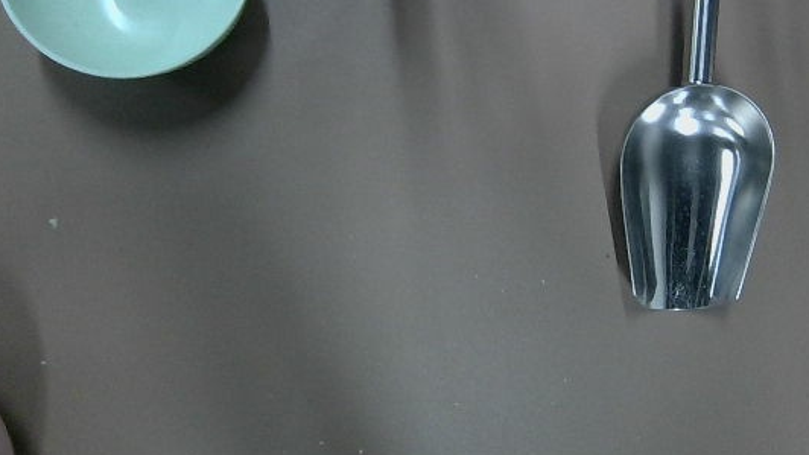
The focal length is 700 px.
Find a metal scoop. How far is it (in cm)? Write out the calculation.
Position in the image: (698, 152)
Endpoints: (637, 117), (765, 117)
Size in the image = 765 - 637 = 128 px
True size ~ 7.7 cm
Depth = focal length * true size / size in the image = 700 * 7.7 / 128 = 42.1 cm
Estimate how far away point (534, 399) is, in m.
0.444
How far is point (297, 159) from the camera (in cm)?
43.6
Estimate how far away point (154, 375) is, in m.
0.418
